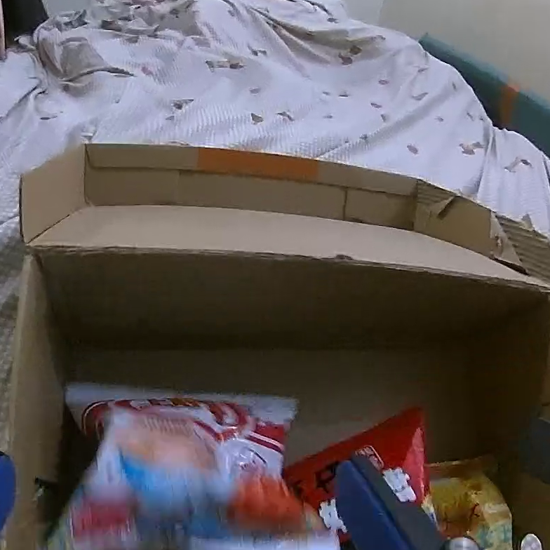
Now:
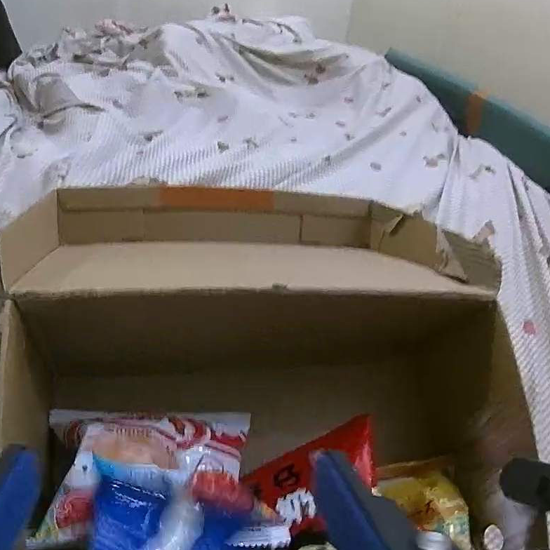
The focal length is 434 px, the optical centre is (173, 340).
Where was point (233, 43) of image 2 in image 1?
[267, 17]
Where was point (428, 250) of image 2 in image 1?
[481, 236]
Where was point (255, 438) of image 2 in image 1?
[297, 428]
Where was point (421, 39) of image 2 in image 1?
[457, 28]
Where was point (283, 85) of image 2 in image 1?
[317, 62]
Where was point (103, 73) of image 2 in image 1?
[132, 39]
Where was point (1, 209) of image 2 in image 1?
[21, 169]
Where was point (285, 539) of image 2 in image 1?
[328, 546]
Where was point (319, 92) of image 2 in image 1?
[353, 72]
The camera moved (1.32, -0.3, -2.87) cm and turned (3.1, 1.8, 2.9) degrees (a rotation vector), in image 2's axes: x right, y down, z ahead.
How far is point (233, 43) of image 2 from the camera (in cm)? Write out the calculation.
In image 1: (267, 17)
Lens distortion: too large to triangulate
Estimated depth ~ 95.2 cm
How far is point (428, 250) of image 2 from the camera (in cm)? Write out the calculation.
In image 1: (481, 236)
Lens distortion: too large to triangulate
Estimated depth ~ 28.4 cm
